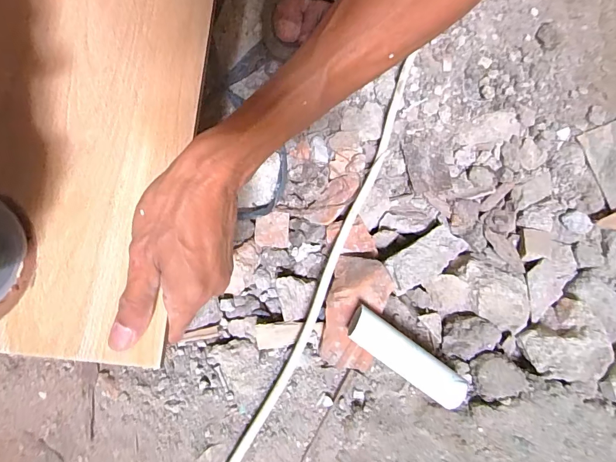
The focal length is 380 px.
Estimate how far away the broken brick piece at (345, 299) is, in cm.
37.8
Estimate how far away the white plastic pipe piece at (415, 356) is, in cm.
35.7
